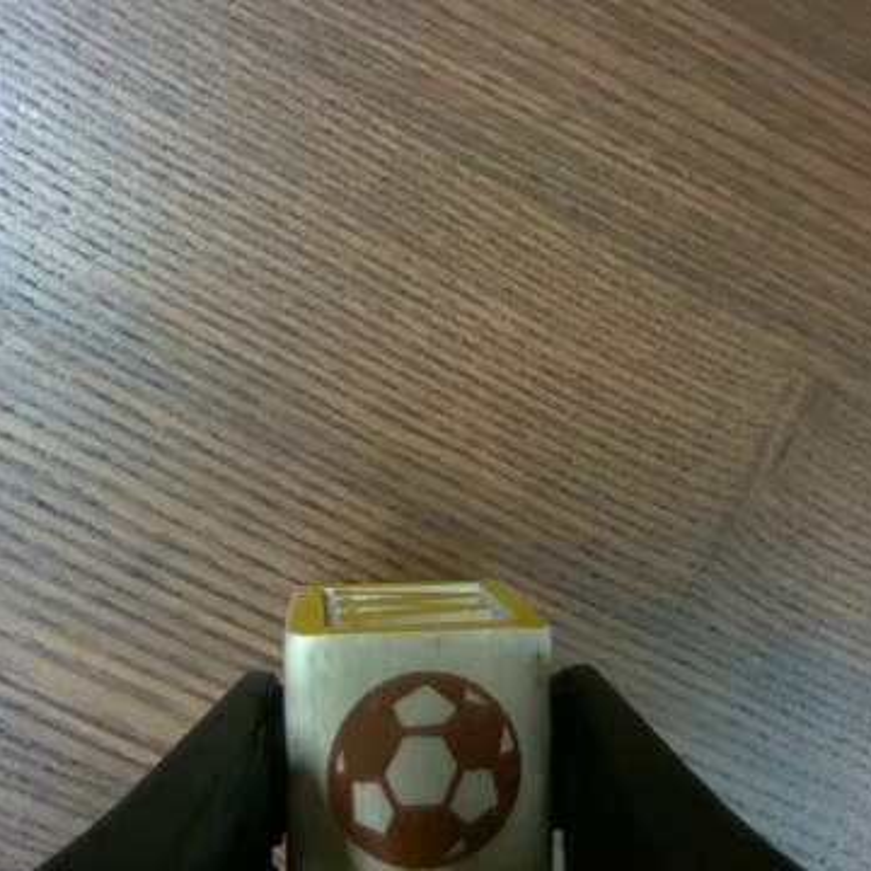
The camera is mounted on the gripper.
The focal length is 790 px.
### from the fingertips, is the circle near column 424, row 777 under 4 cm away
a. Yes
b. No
a.

